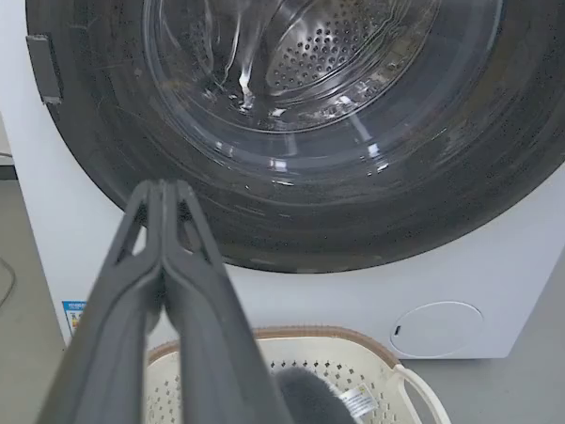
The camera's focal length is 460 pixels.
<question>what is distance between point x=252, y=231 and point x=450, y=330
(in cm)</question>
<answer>33.3 centimeters</answer>
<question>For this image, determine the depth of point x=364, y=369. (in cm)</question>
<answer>56.4 centimeters</answer>
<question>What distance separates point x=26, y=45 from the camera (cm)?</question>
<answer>37.2 centimeters</answer>
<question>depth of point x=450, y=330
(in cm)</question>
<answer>67.3 centimeters</answer>
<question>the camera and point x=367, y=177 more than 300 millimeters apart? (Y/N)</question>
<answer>Y</answer>
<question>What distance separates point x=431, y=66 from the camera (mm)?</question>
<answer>484 millimeters</answer>
